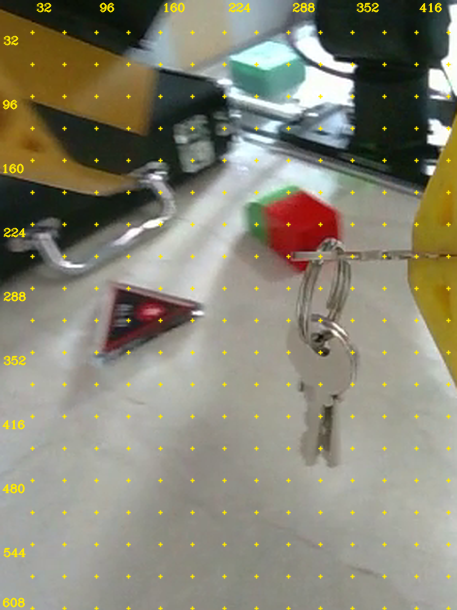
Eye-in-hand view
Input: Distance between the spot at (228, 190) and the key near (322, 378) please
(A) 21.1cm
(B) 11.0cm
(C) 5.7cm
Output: (A) 21.1cm
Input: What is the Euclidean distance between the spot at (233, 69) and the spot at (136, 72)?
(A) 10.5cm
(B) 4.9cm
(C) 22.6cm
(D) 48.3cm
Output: (D) 48.3cm
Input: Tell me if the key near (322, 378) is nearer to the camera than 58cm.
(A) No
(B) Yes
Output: (B) Yes
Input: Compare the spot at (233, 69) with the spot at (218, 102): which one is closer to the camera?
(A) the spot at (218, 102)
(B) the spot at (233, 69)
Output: (A) the spot at (218, 102)
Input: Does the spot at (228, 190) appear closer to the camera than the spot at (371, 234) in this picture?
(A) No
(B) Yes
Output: (A) No
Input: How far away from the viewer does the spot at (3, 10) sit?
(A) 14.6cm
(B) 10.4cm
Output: (A) 14.6cm
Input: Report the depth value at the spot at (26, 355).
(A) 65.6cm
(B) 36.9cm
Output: (B) 36.9cm
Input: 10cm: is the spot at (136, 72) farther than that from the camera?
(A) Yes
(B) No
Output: (A) Yes
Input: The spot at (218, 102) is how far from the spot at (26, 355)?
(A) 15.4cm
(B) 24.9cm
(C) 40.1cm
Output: (B) 24.9cm
